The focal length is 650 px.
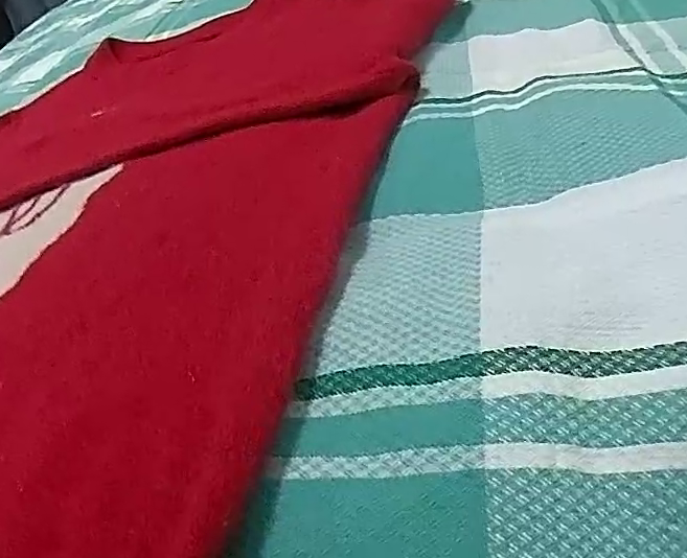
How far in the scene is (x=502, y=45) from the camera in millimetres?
314

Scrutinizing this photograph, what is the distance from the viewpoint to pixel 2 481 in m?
0.152

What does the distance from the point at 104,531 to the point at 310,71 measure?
25.2 centimetres

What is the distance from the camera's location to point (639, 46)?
0.281m

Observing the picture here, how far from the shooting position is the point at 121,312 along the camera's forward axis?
0.188 metres

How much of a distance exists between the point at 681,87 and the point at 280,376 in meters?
0.203

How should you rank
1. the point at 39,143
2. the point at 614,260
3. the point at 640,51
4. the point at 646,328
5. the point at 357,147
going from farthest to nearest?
1. the point at 39,143
2. the point at 640,51
3. the point at 357,147
4. the point at 614,260
5. the point at 646,328

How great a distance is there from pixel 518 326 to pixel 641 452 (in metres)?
0.044

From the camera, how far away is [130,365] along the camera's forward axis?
16.8cm

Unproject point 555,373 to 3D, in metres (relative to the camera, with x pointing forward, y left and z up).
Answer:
(0.129, -0.044, -0.019)

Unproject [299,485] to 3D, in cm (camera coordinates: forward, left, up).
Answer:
(12.6, 0.9, -4.1)

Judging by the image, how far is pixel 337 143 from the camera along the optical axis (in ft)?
0.806

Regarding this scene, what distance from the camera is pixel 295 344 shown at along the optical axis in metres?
0.156

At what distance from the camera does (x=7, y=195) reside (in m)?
0.329

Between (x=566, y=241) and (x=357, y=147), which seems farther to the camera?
(x=357, y=147)

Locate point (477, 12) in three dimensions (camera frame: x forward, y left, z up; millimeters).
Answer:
(366, -73, 167)

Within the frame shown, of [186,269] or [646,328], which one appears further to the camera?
[186,269]

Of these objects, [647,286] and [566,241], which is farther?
[566,241]

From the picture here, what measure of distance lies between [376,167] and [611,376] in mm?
129

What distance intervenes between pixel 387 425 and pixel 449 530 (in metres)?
0.029

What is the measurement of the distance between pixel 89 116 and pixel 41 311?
22.7cm

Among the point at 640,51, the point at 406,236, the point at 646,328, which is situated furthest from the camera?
the point at 640,51

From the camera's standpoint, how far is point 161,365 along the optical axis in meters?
0.164
